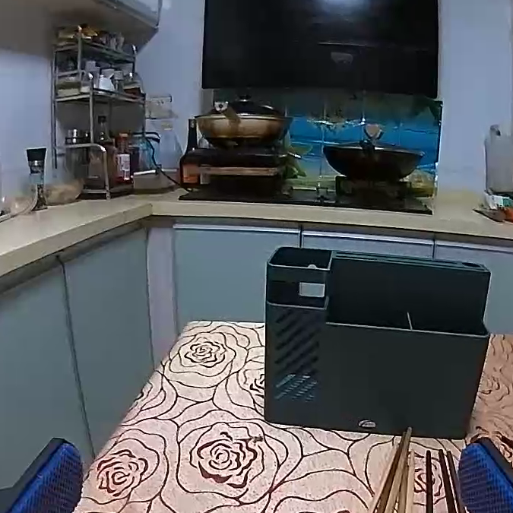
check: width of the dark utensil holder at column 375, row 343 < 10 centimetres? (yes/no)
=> no
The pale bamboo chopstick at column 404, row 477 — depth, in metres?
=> around 0.377 metres
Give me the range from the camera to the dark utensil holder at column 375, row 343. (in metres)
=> around 0.413 metres
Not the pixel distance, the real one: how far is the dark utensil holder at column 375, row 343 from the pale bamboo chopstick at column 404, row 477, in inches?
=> around 4.8 inches
